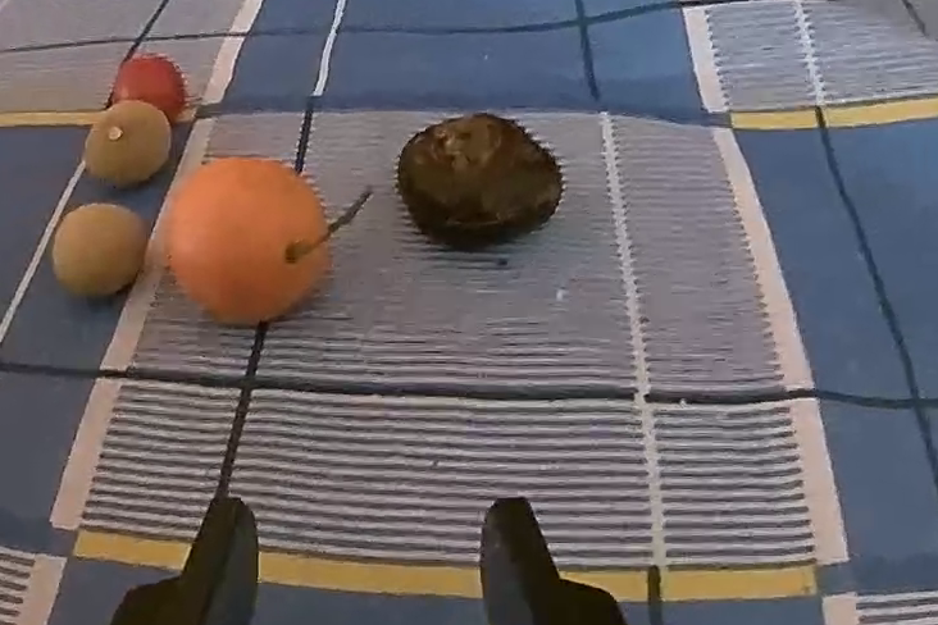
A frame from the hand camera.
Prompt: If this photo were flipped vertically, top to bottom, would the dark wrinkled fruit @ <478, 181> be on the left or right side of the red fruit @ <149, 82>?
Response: right

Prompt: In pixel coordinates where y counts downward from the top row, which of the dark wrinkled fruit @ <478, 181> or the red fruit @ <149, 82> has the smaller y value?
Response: the red fruit

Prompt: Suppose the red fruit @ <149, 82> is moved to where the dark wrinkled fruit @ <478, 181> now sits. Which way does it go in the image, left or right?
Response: right

